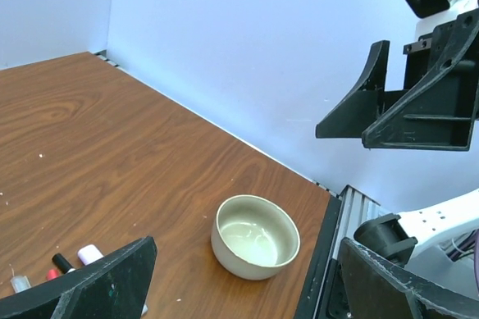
gripper to the black cap: go left or go right? Return JSON.
Answer: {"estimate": "left"}
Would you say the cream bowl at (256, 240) is less than 20 cm from the gripper's fingertips? Return JSON.
Answer: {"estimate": false}
How far forward of the tool tip is the black cap, along the tool axis? (Unit: cm) Roughly is fine. Return JSON.
Answer: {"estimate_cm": 12}
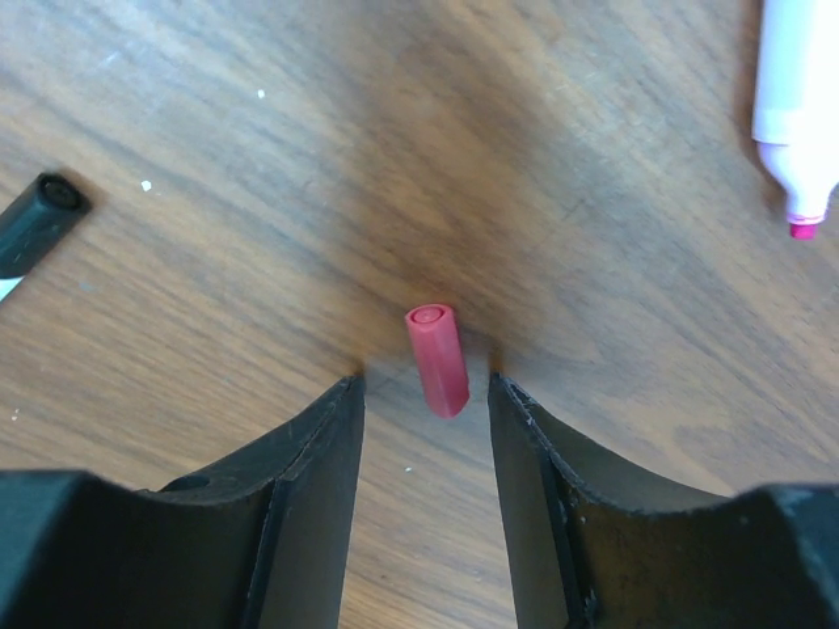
gripper to the pink marker at (796, 98): go left or go right? Return JSON.
Answer: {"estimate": "right"}
